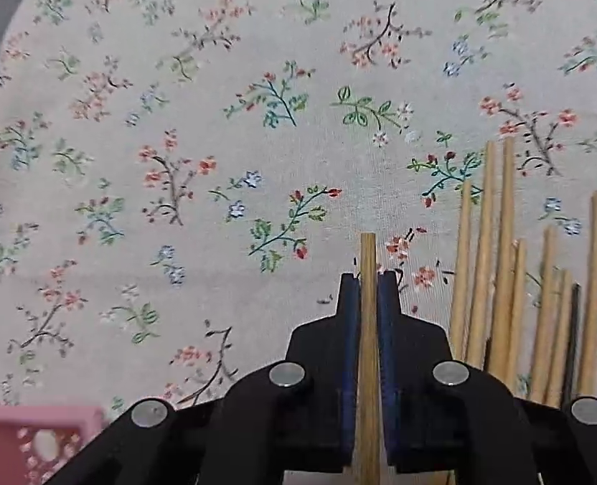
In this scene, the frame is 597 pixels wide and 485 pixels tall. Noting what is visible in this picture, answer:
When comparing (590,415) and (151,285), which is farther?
(151,285)

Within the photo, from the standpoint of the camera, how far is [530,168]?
7.67 inches

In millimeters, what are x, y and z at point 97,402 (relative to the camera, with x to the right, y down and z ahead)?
(-111, 89, 213)

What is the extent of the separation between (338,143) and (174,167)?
9.5cm

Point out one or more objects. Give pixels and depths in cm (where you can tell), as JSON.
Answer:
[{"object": "single bamboo chopstick", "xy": [369, 352]}, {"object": "pink perforated basket", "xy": [24, 452]}, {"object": "floral tablecloth", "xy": [305, 29], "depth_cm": 25.3}]

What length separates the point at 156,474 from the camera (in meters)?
0.066

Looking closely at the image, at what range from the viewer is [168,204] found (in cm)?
23.7

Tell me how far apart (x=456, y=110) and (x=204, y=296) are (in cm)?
16.1

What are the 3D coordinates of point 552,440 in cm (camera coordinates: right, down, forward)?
(4.4, 3.8, 6.6)

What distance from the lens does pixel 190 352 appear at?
210 millimetres

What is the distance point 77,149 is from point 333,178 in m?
0.176

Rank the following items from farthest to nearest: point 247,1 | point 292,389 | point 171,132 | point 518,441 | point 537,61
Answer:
point 247,1, point 171,132, point 537,61, point 292,389, point 518,441

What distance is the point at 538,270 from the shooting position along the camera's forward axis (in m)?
0.180

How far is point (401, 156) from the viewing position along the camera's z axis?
0.701 feet

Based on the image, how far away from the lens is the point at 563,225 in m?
0.183

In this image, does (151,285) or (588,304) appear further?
(151,285)

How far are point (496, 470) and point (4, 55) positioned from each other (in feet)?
1.332

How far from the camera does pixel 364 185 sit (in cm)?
21.4
